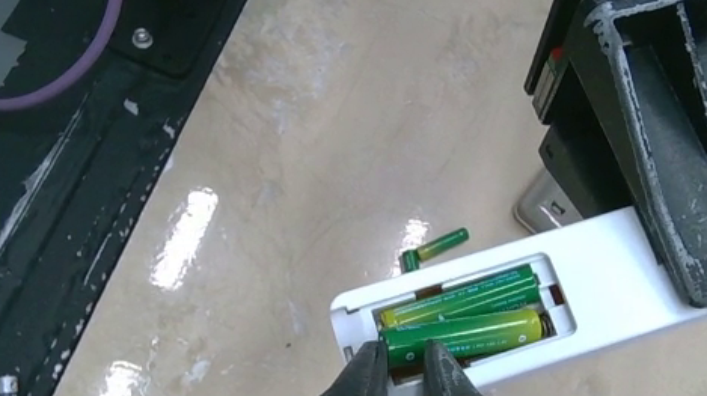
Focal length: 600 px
> I need to line up with the small dark battery at x=5, y=383. How far sideways? [inches]
About 9.0 in left.
> How far is the small dark battery at x=5, y=383 beyond where the jaws currently end, along the gripper axis? [inches]
About 3.4 in.
